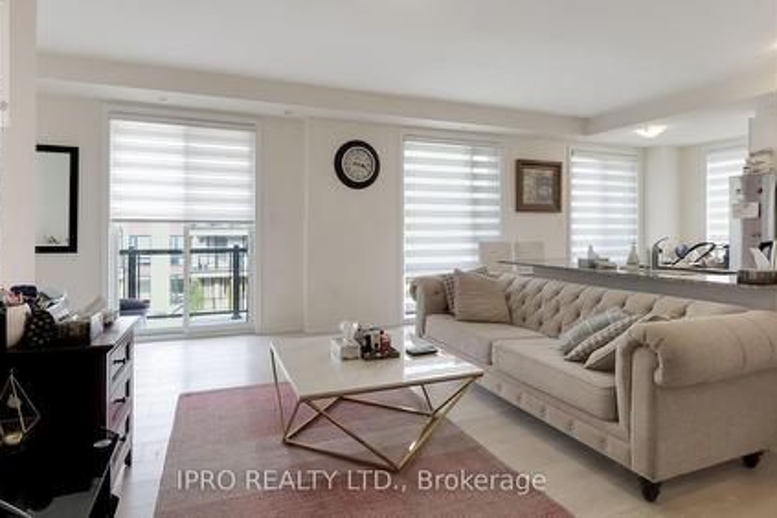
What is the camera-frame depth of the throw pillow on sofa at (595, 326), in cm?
253.9
